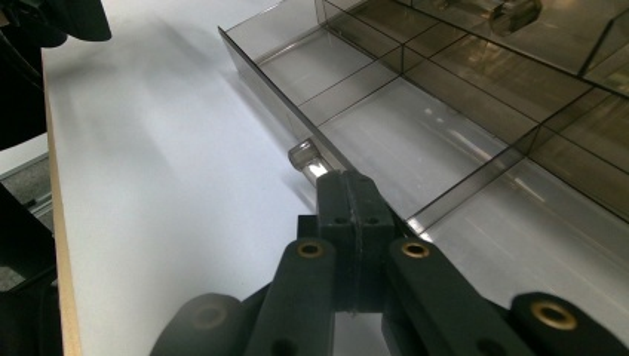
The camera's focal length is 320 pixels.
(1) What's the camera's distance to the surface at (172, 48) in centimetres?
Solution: 23.6 cm.
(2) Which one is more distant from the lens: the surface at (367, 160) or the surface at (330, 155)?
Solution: The surface at (367, 160).
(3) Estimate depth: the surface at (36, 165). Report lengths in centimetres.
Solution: 114.8 cm.
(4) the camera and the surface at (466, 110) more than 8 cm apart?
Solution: Yes.
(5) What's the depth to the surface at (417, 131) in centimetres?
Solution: 14.8 cm.
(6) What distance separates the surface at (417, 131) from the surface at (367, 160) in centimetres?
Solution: 2.8 cm.
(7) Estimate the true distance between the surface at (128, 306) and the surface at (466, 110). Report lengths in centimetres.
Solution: 16.3 cm.
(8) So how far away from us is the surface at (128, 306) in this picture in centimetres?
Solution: 12.2 cm.
